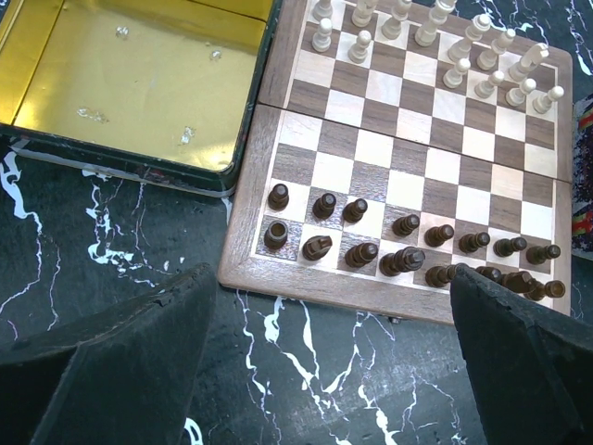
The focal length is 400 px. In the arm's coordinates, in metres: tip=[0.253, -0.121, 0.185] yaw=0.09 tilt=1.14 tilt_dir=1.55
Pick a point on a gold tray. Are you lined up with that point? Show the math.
Gold tray: at (120, 74)
Where the gripper would land, going straight down: (287, 301)
Offset right in the picture: about -0.138 m
Offset up in the picture: about 0.179 m
Picture right, in the arm's axes = (cos(yaw), sin(yaw)) = (cos(0.09), sin(0.09)) = (0.996, 0.090)
Picture up, in the arm's axes = (-sin(yaw), cos(yaw)) = (-0.090, 0.996)
Move = offset right * picture right + offset up * picture up = -0.138 * (0.996, 0.090) + 0.179 * (-0.090, 0.996) = (-0.154, 0.166) m
Target = tip + move = (0.253, -0.121) + (-0.154, 0.166) = (0.099, 0.045) m
Length of the move = sqrt((-0.154)^2 + 0.166^2) = 0.226 m
Lined up (within 0.02 m)? 0.226 >= 0.02, so no
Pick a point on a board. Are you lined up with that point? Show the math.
Board: at (461, 173)
Where the gripper would land, going straight down: (287, 301)
Offset right in the picture: about 0.143 m
Offset up in the picture: about 0.108 m
Picture right, in the arm's axes = (cos(yaw), sin(yaw)) = (cos(0.09), sin(0.09)) = (0.996, 0.090)
Picture up, in the arm's axes = (-sin(yaw), cos(yaw)) = (-0.090, 0.996)
Move = offset right * picture right + offset up * picture up = 0.143 * (0.996, 0.090) + 0.108 * (-0.090, 0.996) = (0.133, 0.120) m
Target = tip + move = (0.253, -0.121) + (0.133, 0.120) = (0.386, -0.001) m
Length of the move = sqrt(0.133^2 + 0.120^2) = 0.179 m
Lined up (within 0.02 m)? 0.179 >= 0.02, so no
